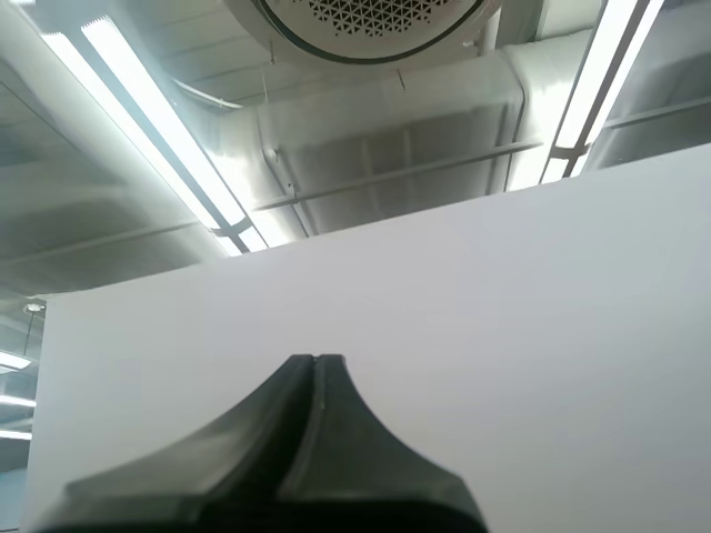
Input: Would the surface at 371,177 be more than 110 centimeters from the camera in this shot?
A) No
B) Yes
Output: B
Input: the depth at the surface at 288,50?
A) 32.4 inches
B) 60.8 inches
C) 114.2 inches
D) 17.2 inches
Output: B
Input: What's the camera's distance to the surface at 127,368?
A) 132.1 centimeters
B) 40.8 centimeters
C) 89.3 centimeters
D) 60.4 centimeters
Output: D
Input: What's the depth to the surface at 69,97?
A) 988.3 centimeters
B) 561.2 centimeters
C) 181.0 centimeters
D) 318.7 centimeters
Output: C
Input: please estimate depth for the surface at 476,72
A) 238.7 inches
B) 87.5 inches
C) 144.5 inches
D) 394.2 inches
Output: B
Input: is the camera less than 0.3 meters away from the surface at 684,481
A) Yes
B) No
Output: B
